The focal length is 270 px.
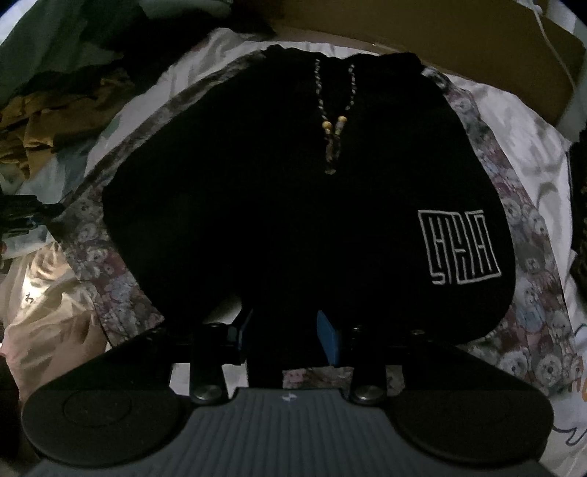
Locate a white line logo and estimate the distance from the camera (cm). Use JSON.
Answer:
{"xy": [458, 248], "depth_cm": 23.0}

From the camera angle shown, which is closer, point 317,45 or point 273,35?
point 317,45

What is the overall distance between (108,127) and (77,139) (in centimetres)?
7.2

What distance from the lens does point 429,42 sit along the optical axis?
38.8cm

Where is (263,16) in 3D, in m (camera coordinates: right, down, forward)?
(-0.078, -0.698, 0.595)

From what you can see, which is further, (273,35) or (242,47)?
(273,35)

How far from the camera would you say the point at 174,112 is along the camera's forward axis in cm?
40.0

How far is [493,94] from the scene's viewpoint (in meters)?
0.320

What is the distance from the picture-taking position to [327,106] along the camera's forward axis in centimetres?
32.7

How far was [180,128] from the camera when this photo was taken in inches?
14.68

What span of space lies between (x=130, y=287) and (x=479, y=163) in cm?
43.8

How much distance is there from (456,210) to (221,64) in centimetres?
51.6

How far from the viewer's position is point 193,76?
1.461ft

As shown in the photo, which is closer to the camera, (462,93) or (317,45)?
(462,93)

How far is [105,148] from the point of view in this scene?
39.8 centimetres

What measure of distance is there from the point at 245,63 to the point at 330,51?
167 millimetres

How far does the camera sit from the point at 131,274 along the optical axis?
0.893ft

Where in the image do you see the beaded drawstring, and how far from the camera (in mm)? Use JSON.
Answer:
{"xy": [327, 126], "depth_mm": 310}

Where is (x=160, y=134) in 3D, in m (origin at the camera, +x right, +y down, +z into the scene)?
(-0.209, -0.186, 0.378)

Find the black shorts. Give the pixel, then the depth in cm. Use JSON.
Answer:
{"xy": [279, 206], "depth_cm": 27.7}
